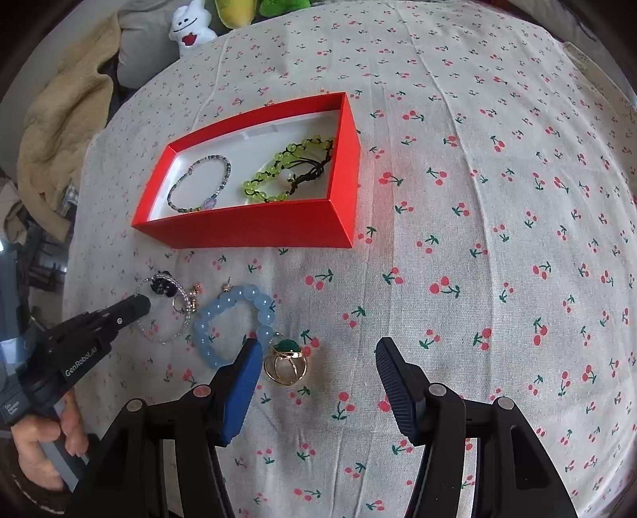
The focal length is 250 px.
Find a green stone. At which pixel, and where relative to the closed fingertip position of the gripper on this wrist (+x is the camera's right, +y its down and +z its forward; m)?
(286, 346), offset (-0.022, 0.006, 0.026)

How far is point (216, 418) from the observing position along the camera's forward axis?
66mm

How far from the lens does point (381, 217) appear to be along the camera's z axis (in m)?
0.157

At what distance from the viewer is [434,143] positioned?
0.517ft

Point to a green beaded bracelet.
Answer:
(274, 175)

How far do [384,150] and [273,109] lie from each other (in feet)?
0.299

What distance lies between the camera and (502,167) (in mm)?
137

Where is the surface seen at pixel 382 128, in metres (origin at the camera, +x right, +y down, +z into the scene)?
(0.053, -0.129, 0.175)

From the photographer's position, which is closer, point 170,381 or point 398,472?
point 398,472

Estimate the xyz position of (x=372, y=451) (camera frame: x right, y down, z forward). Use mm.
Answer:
(31, 100, 116)

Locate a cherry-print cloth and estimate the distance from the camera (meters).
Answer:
(477, 199), 0.138 meters

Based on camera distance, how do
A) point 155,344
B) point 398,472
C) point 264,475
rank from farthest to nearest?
point 155,344, point 264,475, point 398,472

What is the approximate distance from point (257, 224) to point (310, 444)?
0.458 feet

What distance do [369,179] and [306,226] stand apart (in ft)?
0.232

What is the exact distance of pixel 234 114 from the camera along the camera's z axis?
0.228 metres

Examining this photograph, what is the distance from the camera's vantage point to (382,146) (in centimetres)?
17.2

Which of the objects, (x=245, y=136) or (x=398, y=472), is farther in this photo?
(x=245, y=136)

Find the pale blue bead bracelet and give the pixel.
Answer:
(223, 319)

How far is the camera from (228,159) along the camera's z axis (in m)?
0.169

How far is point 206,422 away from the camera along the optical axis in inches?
2.47

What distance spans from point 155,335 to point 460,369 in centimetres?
24.9
